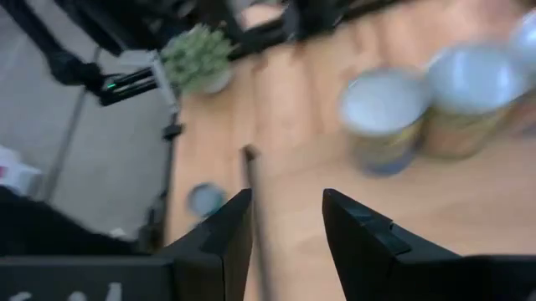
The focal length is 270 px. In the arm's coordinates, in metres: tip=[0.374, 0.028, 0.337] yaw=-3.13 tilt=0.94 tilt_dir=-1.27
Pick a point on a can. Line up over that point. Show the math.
Can: pixel (386, 96)
Going straight down, the gripper lands at: (359, 277)
Gap right in the image ≈ 0.060 m
Gap up in the image ≈ 0.121 m
Image right, in the arm's axes = (cos(yaw), sin(yaw)) = (cos(-3.13), sin(-3.13)) = (-1.000, -0.012)
Image up, in the arm's axes = (-sin(yaw), cos(yaw)) = (0.012, -1.000)
Move = gap right * image right + gap up * image up = 0.060 * (-1.000, -0.012) + 0.121 * (0.012, -1.000) = (-0.059, -0.122) m
Target = tip + move = (0.374, 0.028) + (-0.059, -0.122) = (0.315, -0.094) m
Length of the move = sqrt((-0.059)^2 + (-0.122)^2) = 0.136 m
Lined up before the move (within 0.02 m)? 0.136 >= 0.02, so no
